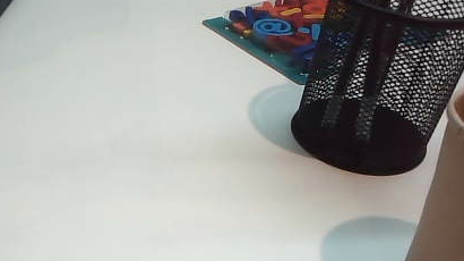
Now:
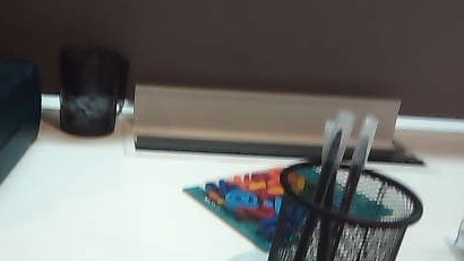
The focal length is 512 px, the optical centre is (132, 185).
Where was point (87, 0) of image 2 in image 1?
out of view
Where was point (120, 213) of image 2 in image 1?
[130, 52]
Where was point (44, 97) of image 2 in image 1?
out of view
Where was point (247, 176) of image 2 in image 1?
[278, 1]
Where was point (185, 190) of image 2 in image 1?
[205, 21]
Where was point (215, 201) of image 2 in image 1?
[241, 32]
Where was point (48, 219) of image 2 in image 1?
[48, 61]
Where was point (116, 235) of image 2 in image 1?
[126, 74]
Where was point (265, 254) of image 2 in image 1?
[300, 86]
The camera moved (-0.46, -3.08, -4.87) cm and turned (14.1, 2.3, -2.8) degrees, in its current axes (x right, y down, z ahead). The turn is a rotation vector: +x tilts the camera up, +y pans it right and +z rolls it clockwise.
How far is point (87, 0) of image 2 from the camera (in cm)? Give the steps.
Match in image 1: out of view, so can't triangulate
Estimated depth ≈ 65.7 cm
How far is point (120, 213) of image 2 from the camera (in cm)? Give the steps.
Match in image 1: (130, 52)
Lens distortion: small
With the camera's turn undone = (130, 52) rotated by (-14.1, -2.3, 2.8) degrees = (113, 180)
Parallax in y = 180 - 213 = -33 px
Pixels from centre = 180 - 185 = -5 px
Depth = (focal length * move down - pixels from centre * move ahead) / parallax = (512 * (-3.08) - (-5) * (-4.87)) / (-33) = (-1576.96 - 24.35) / (-33) = -1601.31 / (-33) = 48.5 cm
